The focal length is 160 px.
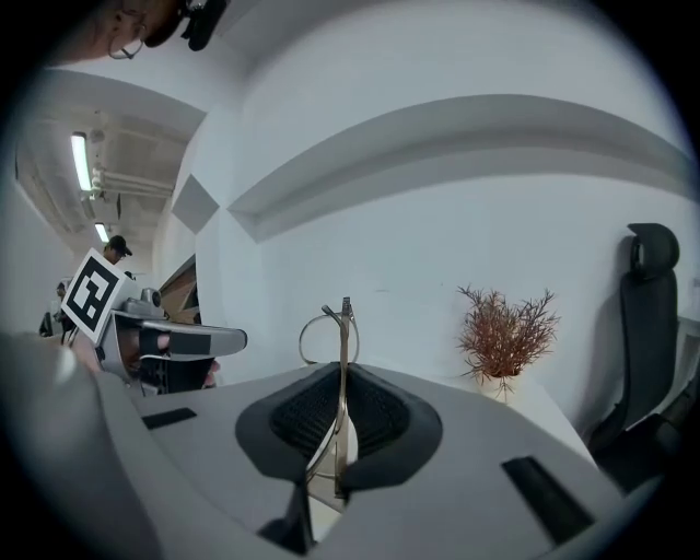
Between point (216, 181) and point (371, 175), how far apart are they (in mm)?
670

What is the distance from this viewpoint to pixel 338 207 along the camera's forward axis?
1.747 feet

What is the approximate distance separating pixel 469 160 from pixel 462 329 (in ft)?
1.56

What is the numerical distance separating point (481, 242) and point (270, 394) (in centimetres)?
50.3

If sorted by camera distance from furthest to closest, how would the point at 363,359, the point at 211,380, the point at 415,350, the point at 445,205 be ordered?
the point at 363,359, the point at 415,350, the point at 445,205, the point at 211,380

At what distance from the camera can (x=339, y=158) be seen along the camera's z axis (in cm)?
45.0

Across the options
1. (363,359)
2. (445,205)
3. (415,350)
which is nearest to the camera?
(445,205)

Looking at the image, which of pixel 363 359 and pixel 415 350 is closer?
pixel 415 350

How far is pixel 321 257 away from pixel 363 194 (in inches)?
10.12

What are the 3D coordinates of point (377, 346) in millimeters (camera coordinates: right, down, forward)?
(92, 207, 496)

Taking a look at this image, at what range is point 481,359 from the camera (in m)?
0.29

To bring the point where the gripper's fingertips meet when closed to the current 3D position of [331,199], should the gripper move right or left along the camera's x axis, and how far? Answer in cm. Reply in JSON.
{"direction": "left", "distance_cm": 5.2}

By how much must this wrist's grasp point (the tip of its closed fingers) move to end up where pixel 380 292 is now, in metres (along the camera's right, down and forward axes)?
(0.100, -0.017, 0.380)

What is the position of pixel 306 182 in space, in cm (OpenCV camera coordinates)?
(-15.6, -36.7, 55.2)

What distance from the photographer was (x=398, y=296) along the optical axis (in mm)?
463

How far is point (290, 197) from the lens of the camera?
0.62 metres

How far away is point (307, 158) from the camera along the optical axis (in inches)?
16.85

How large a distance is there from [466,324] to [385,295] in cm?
24.0

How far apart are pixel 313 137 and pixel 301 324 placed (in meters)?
0.64

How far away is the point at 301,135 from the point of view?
0.40 m

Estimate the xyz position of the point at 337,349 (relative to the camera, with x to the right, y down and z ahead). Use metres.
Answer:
(-0.040, 0.246, 0.563)

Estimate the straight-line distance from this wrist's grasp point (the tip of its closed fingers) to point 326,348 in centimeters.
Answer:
52.3

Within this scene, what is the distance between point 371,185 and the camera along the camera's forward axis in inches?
18.78

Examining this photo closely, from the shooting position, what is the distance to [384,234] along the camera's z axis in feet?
1.55

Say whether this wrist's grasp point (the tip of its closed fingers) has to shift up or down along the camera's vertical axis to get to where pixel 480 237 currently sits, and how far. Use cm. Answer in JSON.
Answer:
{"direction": "up", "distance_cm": 16.4}

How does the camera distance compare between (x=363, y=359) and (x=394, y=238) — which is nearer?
(x=394, y=238)

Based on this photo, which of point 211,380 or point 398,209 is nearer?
point 211,380
